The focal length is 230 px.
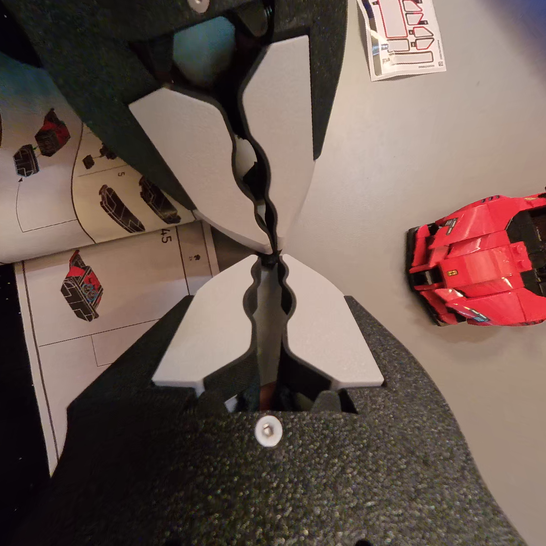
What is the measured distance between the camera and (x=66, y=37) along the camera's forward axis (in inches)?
2.31

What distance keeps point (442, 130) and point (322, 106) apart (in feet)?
0.399

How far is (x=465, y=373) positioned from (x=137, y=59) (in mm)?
215

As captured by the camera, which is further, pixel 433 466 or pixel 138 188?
pixel 138 188

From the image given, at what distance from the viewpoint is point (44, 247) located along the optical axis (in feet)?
0.435

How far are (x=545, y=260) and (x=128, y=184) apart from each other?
23.4 centimetres

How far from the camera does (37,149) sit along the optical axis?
0.466ft

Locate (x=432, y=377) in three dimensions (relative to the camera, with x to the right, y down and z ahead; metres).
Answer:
(0.100, 0.065, 0.143)

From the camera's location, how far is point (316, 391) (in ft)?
0.226

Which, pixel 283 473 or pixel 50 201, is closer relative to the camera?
pixel 283 473

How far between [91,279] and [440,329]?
0.736ft

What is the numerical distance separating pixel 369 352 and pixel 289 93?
0.307 feet

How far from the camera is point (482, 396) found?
0.142m

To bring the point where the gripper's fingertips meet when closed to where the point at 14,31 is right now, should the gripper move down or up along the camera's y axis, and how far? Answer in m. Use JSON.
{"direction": "up", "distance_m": 0.137}

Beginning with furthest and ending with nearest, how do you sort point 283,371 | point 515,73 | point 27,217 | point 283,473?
point 515,73, point 27,217, point 283,371, point 283,473

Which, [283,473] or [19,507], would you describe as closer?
[283,473]

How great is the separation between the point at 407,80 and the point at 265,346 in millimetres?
206

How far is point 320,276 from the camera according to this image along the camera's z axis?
0.352 ft

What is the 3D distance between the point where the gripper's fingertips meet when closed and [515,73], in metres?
0.214

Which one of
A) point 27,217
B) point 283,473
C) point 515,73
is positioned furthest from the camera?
point 515,73

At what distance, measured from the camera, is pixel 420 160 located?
155 millimetres

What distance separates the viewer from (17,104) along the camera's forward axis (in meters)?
0.152

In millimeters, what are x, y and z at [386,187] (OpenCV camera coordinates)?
(76, -57, 154)

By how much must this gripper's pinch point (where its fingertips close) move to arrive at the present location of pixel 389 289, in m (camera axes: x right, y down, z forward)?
(0.077, 0.019, 0.004)

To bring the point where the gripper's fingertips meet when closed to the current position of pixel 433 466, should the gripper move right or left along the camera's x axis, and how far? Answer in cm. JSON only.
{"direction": "right", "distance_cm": 3.3}

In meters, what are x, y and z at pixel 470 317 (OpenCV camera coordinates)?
(0.108, 0.024, 0.126)

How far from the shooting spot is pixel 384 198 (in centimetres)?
15.3
